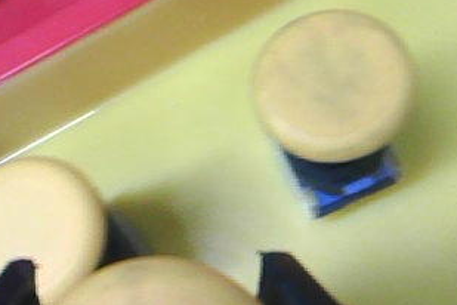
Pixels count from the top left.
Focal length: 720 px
Q1. What's the z-distance of the yellow-capped button near (333, 77) from the camera?
A1. 16.9 cm.

Q2. open gripper how much for the yellow-capped button near (333, 77)?
A2. 3.6 cm.

